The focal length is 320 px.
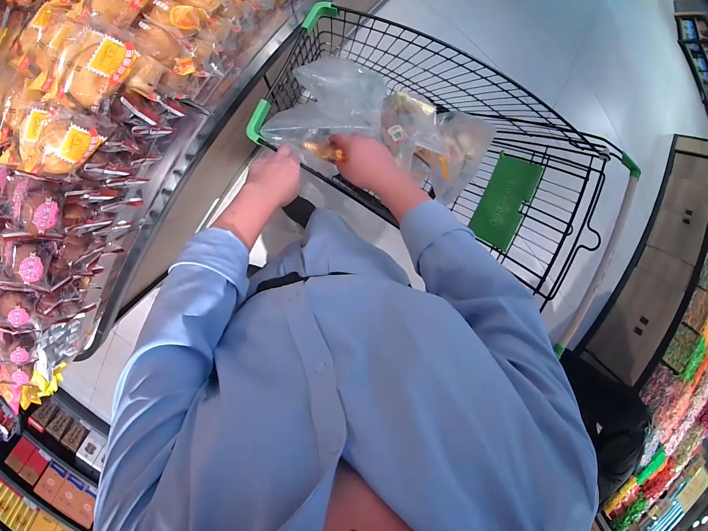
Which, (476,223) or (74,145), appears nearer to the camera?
(74,145)

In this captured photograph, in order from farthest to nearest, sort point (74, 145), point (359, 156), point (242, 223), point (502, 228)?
1. point (502, 228)
2. point (359, 156)
3. point (242, 223)
4. point (74, 145)

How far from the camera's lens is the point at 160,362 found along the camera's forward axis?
245 mm

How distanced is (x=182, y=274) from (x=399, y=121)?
0.679 metres

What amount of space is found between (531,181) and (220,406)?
0.851 m

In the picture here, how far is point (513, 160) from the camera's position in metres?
0.777

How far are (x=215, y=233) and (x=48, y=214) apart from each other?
0.231 metres

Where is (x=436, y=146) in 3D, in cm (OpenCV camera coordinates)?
(21.2, -28.9, 72.1)

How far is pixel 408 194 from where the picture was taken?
0.462 metres

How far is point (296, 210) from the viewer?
133.3 cm

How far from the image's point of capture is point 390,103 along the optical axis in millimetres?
774

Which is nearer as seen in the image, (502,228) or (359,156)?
(359,156)

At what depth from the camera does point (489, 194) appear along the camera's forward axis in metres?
0.830

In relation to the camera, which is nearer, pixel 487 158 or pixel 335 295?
pixel 335 295

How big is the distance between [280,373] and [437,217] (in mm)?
276

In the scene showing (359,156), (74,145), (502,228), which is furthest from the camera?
(502,228)

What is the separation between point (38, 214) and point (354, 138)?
485mm

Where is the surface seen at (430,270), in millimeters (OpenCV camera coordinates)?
(102, 6, 408)

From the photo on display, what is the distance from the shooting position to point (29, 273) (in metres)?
0.251

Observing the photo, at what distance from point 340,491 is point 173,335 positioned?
8.32 inches

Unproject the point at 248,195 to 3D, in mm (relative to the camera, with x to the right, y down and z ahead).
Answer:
(-149, -101, 424)

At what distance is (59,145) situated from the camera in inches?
8.14

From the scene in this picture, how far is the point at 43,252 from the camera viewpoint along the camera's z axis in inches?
10.41
